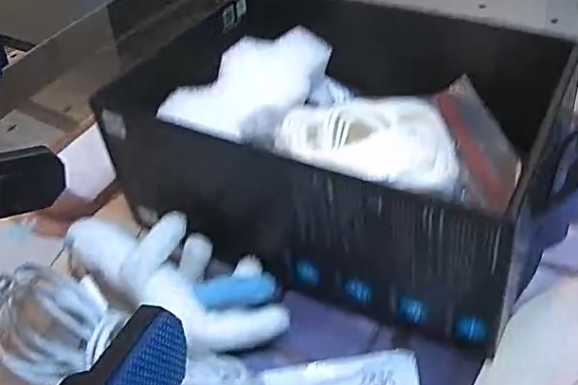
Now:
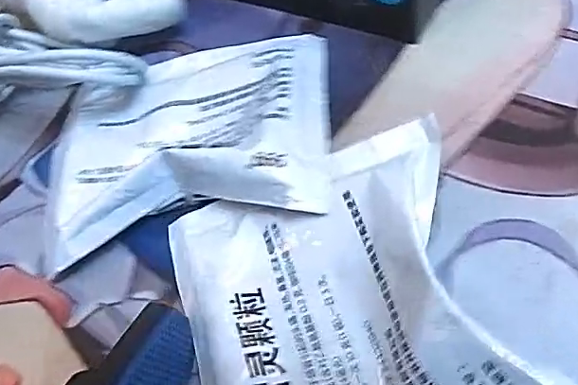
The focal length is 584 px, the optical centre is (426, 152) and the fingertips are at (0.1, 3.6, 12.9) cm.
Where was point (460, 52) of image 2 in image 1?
[527, 370]
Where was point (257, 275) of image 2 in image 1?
out of view
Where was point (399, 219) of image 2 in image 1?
out of view
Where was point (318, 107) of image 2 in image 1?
out of view
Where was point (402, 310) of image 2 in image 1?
out of view
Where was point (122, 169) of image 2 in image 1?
out of view
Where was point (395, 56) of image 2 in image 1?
[476, 375]
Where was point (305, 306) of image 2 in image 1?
out of view
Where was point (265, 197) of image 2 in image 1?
out of view
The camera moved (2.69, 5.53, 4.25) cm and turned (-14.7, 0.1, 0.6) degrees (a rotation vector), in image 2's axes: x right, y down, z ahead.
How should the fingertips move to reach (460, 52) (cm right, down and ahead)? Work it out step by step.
In image 1: (527, 370)
Lens distortion: too large to triangulate
Depth: about 17.2 cm
Right of the camera = (x - centre x) * depth / focal length = (460 - 426) * 17.2 / 584 = 1.0 cm
Down from the camera = (y - centre y) * depth / focal length = (52 - 152) * 17.2 / 584 = -2.9 cm
From the fingertips = (right, down, depth) - fingertips = (1.0, -2.9, 17.2) - (0.1, 3.6, 12.9) = (0.9, -6.5, 4.3) cm
Between the fingers? no
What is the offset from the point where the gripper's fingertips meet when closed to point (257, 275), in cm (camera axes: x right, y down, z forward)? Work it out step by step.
In image 1: out of view, so can't triangulate
Depth: about 12.0 cm
Right of the camera: about -3.7 cm
Down from the camera: about 2.7 cm
From the fingertips = (right, down, depth) - fingertips = (-3.7, 2.7, 12.0) - (0.1, 3.6, 12.9) = (-3.8, -0.9, -0.9) cm
Between the fingers? maybe
